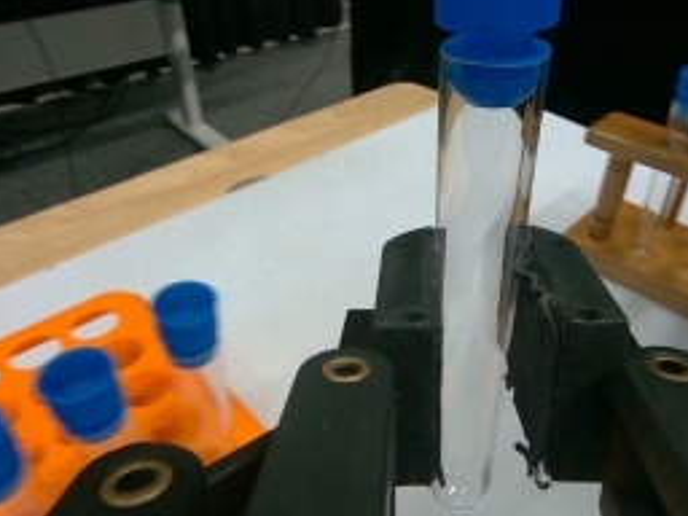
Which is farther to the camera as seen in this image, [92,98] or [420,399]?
[92,98]

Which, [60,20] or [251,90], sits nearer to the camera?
[60,20]

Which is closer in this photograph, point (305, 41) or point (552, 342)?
point (552, 342)

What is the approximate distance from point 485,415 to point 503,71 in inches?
2.21

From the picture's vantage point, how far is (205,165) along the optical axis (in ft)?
1.60

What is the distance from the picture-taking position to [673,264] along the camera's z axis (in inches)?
12.52

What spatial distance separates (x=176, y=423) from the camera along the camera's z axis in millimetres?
214

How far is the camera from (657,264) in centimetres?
31.9

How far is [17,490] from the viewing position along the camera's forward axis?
0.457 feet

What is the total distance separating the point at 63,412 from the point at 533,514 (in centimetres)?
17.5

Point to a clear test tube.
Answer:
(487, 205)

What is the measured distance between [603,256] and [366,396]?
303 mm

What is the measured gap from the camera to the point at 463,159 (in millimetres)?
68

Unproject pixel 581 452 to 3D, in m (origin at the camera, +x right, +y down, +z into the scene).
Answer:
(0.033, 0.028, 0.079)

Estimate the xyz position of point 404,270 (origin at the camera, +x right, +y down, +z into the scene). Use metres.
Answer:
(0.010, 0.002, 0.091)

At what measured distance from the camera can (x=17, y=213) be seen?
154.6 cm

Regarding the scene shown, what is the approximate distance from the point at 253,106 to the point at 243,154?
1582 mm

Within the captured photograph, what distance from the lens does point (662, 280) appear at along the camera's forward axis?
308 mm
